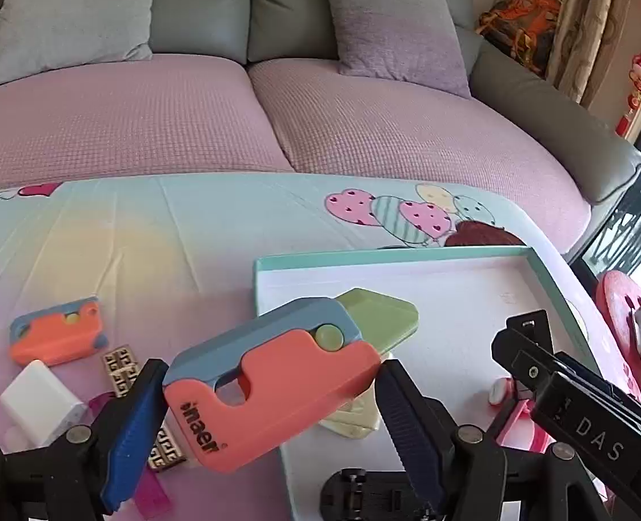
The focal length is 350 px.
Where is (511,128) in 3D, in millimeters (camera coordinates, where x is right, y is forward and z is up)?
(506, 773, 342)

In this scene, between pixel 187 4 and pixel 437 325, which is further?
pixel 187 4

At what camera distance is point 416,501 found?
152mm

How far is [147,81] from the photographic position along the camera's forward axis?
0.498 m

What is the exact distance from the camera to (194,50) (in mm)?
698

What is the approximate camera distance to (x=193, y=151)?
0.391 meters

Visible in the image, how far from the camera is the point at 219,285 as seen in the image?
0.250 m

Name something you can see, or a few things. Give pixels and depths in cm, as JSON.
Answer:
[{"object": "magenta strip", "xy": [152, 496], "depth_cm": 14.1}, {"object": "gold-and-black patterned bar", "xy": [124, 364], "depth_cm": 17.9}, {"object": "black toy car", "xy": [378, 507], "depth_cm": 14.7}, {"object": "white cube charger", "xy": [41, 401], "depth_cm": 13.9}, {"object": "cream plastic hair clip", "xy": [352, 419], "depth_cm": 17.5}]

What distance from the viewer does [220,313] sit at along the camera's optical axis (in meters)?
0.235

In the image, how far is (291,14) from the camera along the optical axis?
726 millimetres

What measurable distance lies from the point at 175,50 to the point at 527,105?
3.149ft

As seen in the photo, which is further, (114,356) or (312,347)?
(114,356)

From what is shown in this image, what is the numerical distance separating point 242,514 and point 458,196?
1.359 feet

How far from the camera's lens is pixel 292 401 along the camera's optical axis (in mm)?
100

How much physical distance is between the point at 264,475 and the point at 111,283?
17.2cm

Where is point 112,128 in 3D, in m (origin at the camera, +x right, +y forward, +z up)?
(-0.264, 0.376, 0.177)

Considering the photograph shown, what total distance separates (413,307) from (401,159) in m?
0.399
